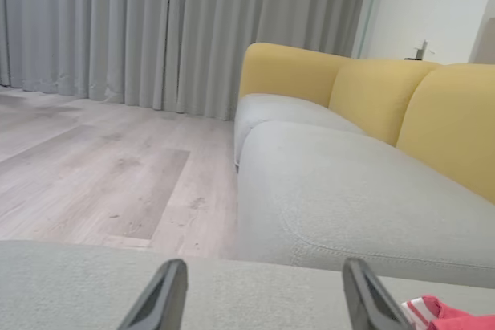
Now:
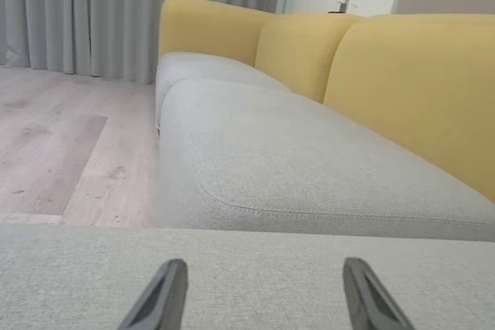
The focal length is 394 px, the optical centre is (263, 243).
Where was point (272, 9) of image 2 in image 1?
[348, 53]
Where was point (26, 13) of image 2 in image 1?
[125, 56]
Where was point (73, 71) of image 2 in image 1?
[161, 108]
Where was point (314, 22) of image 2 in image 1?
[390, 68]
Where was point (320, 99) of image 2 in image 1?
[393, 142]
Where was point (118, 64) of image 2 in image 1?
[201, 102]
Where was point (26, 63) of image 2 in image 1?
[121, 100]
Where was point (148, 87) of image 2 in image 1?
[227, 124]
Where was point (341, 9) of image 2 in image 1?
[417, 55]
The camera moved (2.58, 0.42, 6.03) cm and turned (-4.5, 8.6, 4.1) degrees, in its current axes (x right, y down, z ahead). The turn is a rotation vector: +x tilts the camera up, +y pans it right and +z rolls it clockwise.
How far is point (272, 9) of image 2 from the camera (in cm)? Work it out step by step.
Match in image 1: (348, 53)
Lens distortion: small
Without the rotation = (348, 53) rotated by (4.5, -8.6, -4.1) degrees = (275, 14)
Disparity in y = 14 - 9 = 5 px, too small to triangulate
Depth by eye ≈ 322.8 cm
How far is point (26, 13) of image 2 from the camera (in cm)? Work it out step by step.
Match in image 1: (125, 56)
Lens distortion: too large to triangulate
Depth by eye ≈ 279.4 cm
